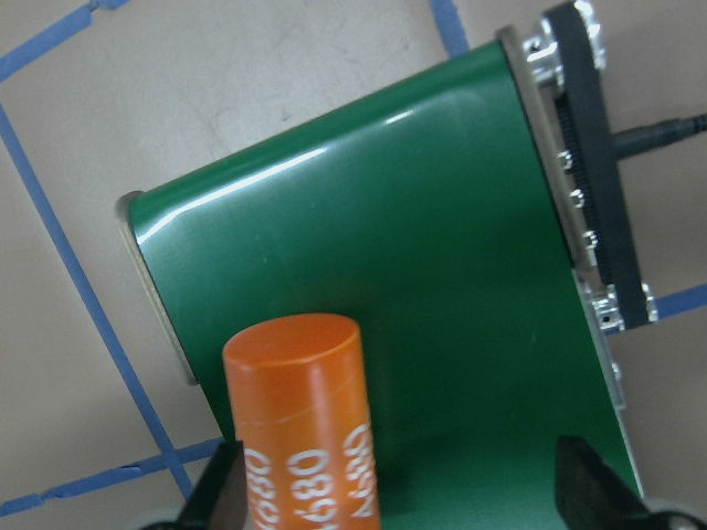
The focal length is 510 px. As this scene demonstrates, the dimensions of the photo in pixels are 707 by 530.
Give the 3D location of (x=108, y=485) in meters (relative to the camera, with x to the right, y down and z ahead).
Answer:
(-0.164, 0.146, 0.336)

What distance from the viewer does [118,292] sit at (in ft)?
0.989

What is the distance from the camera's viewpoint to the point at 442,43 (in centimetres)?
23.8

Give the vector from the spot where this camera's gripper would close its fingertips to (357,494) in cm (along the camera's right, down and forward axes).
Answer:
(-1.2, 2.2, 1.9)

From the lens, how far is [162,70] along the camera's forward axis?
0.875 feet

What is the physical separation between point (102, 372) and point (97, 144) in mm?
139

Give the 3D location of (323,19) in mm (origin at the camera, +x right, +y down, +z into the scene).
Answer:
(-17, -118, 246)

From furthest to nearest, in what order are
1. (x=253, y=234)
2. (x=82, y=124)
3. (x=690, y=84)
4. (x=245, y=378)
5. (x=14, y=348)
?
(x=14, y=348)
(x=82, y=124)
(x=690, y=84)
(x=253, y=234)
(x=245, y=378)

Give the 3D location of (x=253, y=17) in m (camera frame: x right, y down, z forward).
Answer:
(-0.052, -0.122, 0.252)

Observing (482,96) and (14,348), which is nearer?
(482,96)

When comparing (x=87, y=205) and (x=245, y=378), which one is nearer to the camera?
(x=245, y=378)

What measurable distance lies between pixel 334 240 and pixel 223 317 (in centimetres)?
5.7

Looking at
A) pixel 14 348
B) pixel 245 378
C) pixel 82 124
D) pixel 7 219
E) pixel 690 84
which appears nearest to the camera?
pixel 245 378

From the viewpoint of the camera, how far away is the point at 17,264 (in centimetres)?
31.1

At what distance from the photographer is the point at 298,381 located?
16.4cm

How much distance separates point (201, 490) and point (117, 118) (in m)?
0.227

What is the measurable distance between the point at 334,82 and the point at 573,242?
0.139m

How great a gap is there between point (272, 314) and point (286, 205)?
44 mm

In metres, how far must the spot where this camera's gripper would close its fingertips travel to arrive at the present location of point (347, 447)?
0.022

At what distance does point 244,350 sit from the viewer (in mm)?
175

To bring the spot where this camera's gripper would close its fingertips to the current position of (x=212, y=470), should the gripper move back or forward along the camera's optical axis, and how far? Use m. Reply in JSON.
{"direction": "back", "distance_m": 0.033}

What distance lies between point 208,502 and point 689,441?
249 millimetres

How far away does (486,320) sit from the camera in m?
0.190

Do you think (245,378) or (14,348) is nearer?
(245,378)

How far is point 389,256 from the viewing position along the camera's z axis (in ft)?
0.627

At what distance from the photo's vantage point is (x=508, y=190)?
17.8cm

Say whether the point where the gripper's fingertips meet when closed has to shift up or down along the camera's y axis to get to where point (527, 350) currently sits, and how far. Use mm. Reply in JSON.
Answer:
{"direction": "up", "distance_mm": 26}
